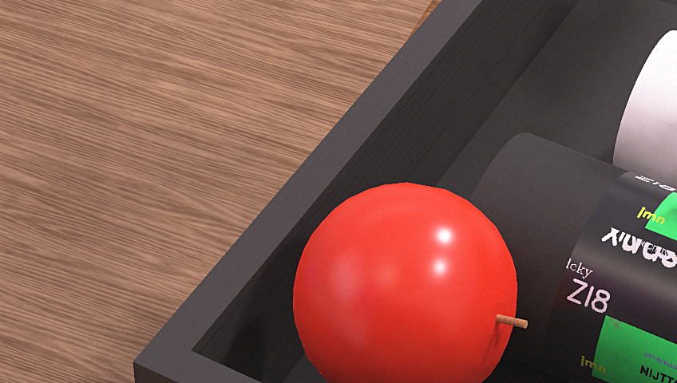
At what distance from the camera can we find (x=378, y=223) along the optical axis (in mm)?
641

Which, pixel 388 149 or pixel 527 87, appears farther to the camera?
pixel 527 87

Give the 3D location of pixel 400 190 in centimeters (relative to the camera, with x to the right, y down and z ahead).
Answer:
(2.0, 0.0, 65.5)

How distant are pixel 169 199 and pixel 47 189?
0.360ft

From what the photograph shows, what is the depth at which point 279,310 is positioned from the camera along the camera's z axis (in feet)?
2.304

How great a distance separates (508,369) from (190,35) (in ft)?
4.191

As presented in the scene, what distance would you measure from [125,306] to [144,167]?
0.556 feet

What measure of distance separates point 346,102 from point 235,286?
4.111ft

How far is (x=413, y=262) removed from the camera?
2.076 ft

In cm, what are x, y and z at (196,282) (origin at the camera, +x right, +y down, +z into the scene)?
(-12.1, 7.7, 174.9)

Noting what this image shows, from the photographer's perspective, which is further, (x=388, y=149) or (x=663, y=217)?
(x=388, y=149)

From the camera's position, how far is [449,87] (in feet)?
2.543

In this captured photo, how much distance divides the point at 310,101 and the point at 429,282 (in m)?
1.288

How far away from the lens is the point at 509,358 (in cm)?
74.1

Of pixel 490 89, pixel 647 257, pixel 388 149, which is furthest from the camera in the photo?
pixel 490 89

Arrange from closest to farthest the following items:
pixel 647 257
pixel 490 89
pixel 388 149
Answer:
1. pixel 647 257
2. pixel 388 149
3. pixel 490 89

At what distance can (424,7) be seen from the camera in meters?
2.014

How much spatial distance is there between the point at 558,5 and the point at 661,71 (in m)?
0.124

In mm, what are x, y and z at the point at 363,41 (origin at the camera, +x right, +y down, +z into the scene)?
(24, -144, 1976)

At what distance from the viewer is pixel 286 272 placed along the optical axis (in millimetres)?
695

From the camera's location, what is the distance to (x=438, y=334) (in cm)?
63.3

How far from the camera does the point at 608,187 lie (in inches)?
27.40
